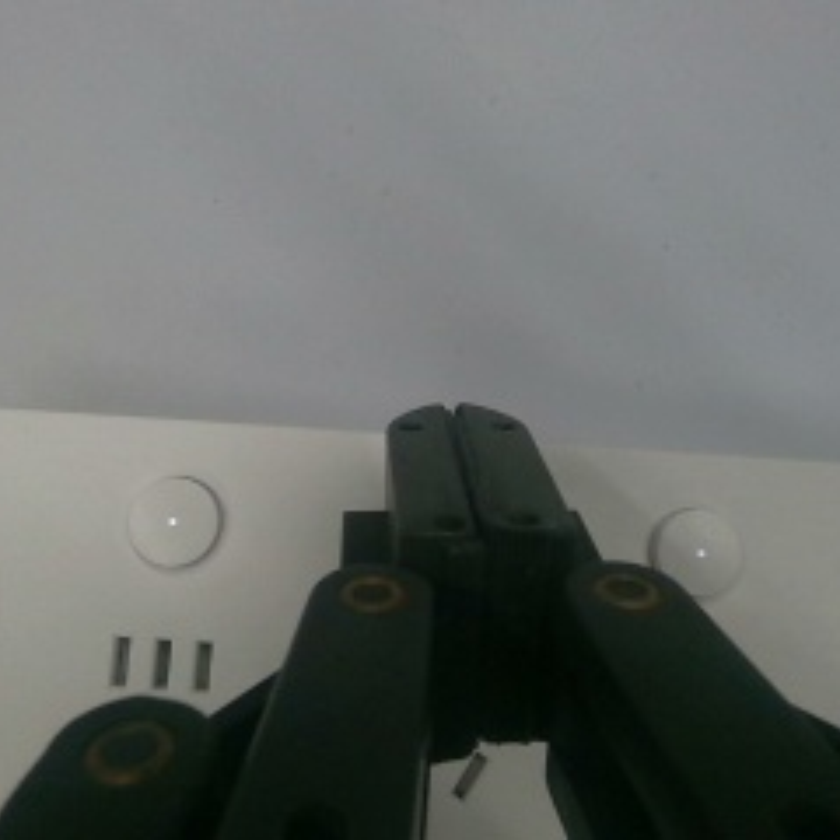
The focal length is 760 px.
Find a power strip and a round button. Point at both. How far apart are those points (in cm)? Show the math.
Power strip: pixel (113, 547), depth ~ 12.0 cm
Round button: pixel (173, 509), depth ~ 12.0 cm
Offset across the image ~ 1.1 cm
Depth offset = 12.0 - 12.0 = 0.0 cm
Straight-line distance = sqrt(offset across the image**2 + depth offset**2) = sqrt(1.1**2 + 0.0**2) = 1.1 cm
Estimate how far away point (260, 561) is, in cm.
12.0
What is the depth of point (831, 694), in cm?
11.9
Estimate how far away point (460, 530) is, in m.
0.075
